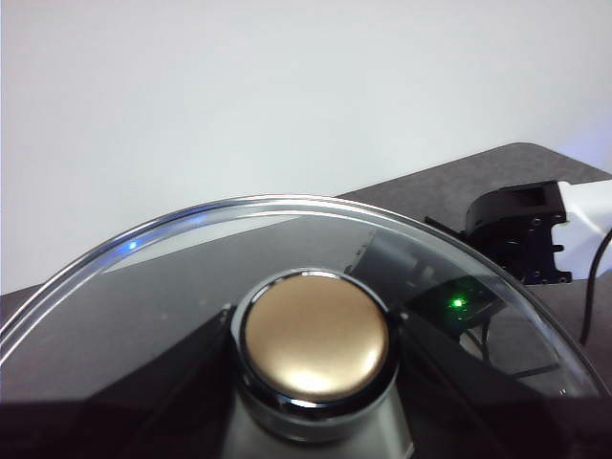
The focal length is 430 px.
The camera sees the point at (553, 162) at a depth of 1.103 meters.
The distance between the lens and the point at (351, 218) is 0.215 meters.
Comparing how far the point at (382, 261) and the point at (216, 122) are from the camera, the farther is the point at (216, 122).
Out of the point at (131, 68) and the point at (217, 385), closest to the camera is the point at (217, 385).
